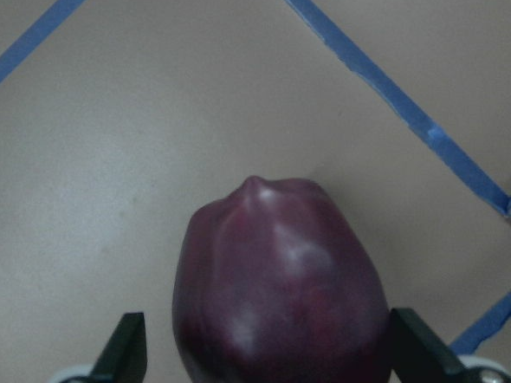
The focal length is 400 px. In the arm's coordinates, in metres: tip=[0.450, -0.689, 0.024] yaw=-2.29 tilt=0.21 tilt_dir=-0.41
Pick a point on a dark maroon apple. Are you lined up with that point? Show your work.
Dark maroon apple: at (279, 302)
Spot straight below the gripper: (265, 320)
Offset right in the picture ≈ 0.005 m
Offset up in the picture ≈ 0.014 m
Picture right, in the arm's axes = (cos(yaw), sin(yaw)) = (cos(-2.29), sin(-2.29)) = (-0.659, -0.752)
Picture up, in the arm's axes = (-sin(yaw), cos(yaw)) = (0.752, -0.659)
Move = offset right × picture right + offset up × picture up = 0.005 × (-0.659, -0.752) + 0.014 × (0.752, -0.659) = (0.007, -0.013) m
Target = tip + move = (0.450, -0.689) + (0.007, -0.013) = (0.457, -0.702) m
Distance to move = √(0.007² + (-0.013)²) = 0.015 m
Lined up (within 0.02 m)? 0.015 < 0.02, so yes
